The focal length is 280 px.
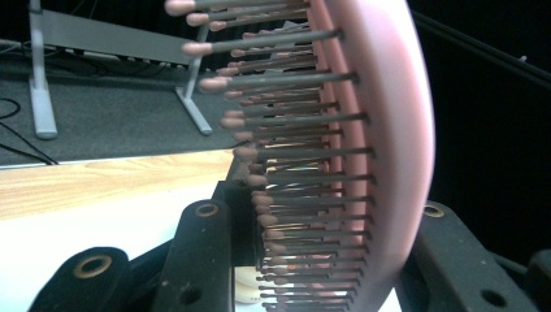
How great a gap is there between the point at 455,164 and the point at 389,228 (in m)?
1.165

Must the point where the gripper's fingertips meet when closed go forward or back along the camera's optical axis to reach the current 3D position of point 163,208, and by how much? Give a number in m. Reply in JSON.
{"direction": "forward", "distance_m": 0.252}

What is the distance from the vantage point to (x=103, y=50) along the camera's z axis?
1435 mm

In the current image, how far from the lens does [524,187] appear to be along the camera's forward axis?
0.897 m

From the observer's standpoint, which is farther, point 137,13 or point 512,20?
point 137,13

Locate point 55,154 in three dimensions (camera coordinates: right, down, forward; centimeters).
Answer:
(-88.8, -1.0, 112.7)

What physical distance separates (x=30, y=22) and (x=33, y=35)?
0.051m

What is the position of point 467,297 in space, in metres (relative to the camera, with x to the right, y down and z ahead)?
(0.033, 0.025, 0.049)

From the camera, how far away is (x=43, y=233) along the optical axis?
0.930 feet

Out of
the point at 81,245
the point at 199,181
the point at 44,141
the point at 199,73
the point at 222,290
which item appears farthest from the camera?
the point at 199,73

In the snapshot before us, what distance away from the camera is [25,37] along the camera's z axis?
56.57 inches

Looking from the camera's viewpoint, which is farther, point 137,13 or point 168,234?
point 137,13

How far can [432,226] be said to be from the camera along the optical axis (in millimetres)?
69

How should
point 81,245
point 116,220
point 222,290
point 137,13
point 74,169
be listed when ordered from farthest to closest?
point 137,13 → point 74,169 → point 116,220 → point 81,245 → point 222,290

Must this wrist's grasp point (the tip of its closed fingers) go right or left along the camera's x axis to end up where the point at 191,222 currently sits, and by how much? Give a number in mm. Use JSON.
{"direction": "left", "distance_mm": 30}

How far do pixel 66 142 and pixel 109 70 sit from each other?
2.484 ft

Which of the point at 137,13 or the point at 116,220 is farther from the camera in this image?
the point at 137,13

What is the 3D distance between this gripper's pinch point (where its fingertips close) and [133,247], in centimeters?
27.4

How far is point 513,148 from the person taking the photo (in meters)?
0.900

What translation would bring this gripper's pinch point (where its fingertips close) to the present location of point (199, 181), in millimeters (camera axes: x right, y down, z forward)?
(-132, 33, 341)

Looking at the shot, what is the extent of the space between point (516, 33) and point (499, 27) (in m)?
0.051

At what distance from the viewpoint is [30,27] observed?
1.185 metres

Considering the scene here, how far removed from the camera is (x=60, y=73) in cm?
155.1

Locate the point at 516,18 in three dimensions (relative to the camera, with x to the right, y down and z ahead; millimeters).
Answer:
(751, -429, 875)

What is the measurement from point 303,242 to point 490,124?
44.34 inches

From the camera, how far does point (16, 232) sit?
0.900 ft

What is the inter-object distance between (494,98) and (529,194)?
32.6cm
